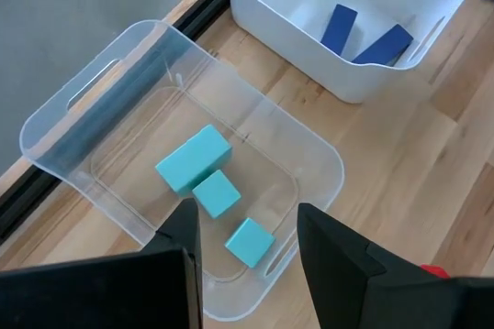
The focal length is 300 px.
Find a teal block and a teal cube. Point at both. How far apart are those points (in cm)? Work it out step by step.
Teal block: pixel (248, 245), depth ≈ 23.5 cm
Teal cube: pixel (218, 195), depth ≈ 24.2 cm
Gap across the image ≈ 4.6 cm
Depth gap = 24.2 − 23.5 = 0.7 cm
Straight-line distance = √(gap across the image² + depth gap²) = √(4.6² + 0.7²) = 4.7 cm
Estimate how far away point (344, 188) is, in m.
0.288
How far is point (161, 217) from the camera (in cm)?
26.8
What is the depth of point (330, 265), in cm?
7.5
